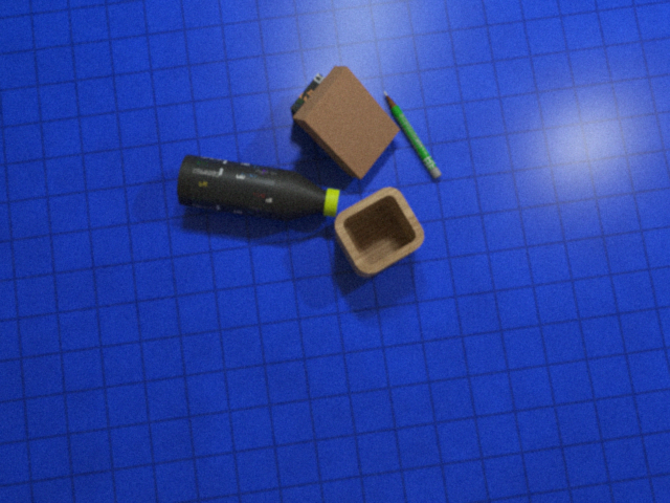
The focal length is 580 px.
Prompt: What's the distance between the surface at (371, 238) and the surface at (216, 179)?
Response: around 183 millimeters

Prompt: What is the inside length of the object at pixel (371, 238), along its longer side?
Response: around 62 millimeters

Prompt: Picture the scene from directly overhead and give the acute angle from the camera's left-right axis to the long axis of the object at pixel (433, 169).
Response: around 59 deg

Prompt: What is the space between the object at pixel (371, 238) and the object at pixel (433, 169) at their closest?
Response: around 53 millimeters

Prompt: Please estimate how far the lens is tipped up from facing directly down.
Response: around 6 deg

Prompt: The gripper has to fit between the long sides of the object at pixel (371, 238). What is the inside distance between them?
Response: around 55 millimeters

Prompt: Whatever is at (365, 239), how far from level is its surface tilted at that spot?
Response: around 0 deg

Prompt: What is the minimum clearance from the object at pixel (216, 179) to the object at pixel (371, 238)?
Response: around 5 millimeters

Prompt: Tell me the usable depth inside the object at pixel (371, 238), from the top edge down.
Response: around 55 millimeters

